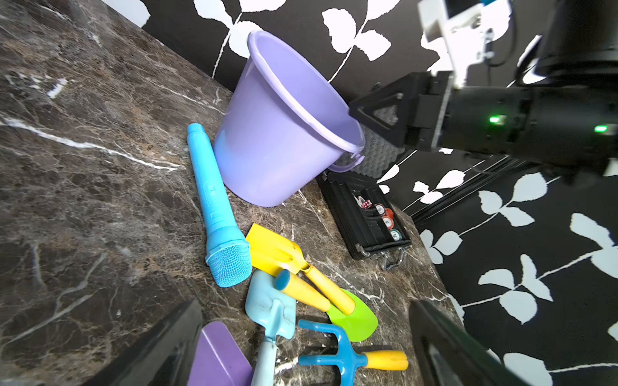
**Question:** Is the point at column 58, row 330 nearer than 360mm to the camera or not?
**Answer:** Yes

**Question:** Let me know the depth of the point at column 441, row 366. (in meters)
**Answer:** 0.079m

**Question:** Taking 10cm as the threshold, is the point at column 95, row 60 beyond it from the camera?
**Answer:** Yes

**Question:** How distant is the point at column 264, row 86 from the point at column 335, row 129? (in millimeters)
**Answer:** 179mm

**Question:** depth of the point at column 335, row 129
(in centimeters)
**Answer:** 38.6cm

